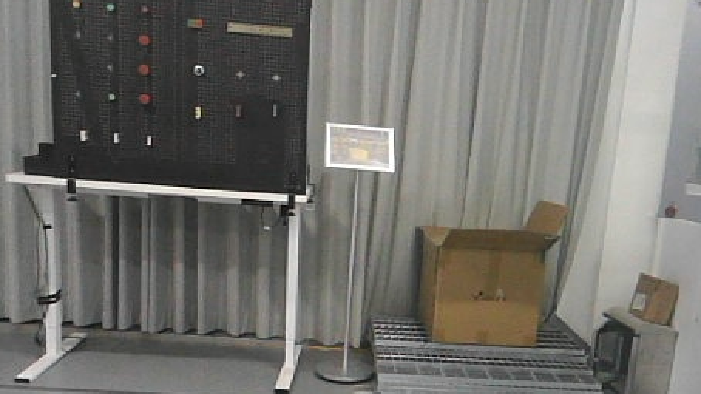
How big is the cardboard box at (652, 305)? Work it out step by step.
Real span ≈ 18.7 cm
Endpoints: (648, 320), (661, 280)
Span in pixels = √((661 − 648)² + (320 − 280)²) = 42 px
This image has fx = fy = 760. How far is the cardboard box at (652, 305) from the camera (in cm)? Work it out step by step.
Distance from the camera = focal length × real span ÷ span in pixels = 760 × 18.7 ÷ 42 = 338.4 cm
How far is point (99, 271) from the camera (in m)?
3.70
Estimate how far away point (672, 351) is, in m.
3.43
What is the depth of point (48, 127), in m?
3.55
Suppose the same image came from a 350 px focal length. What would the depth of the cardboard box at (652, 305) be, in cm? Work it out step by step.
Distance from the camera = focal length × real span ÷ span in pixels = 350 × 18.7 ÷ 42 = 155.8 cm
